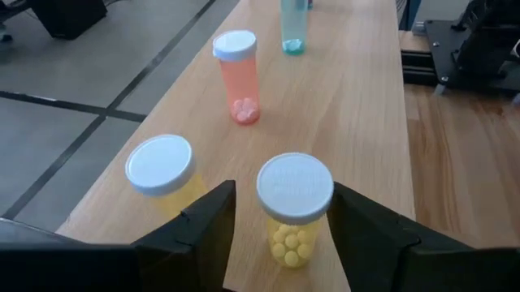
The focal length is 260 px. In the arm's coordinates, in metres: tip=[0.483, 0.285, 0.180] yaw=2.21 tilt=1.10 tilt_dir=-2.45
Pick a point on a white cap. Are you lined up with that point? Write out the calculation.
White cap: at (294, 186)
Spot straight below the gripper: (286, 194)
Gap right in the image ≈ 0.003 m
Gap up in the image ≈ -0.010 m (as if seen from straight overhead; perspective puts the point's pixel above the landing spot)
Image right, in the arm's axes = (cos(yaw), sin(yaw)) = (cos(2.21), sin(2.21)) = (-0.597, 0.803)
Image up, in the arm's axes = (-sin(yaw), cos(yaw)) = (-0.803, -0.597)
Move = gap right × image right + gap up × image up = 0.003 × (-0.597, 0.803) + (-0.010) × (-0.803, -0.597) = (0.006, 0.008) m
New position = tip + move = (0.483, 0.285) + (0.006, 0.008) = (0.489, 0.293) m
Length of the move = √(0.006² + 0.008²) = 0.010 m
Lined up (within 0.02 m)? 0.010 < 0.02, so yes
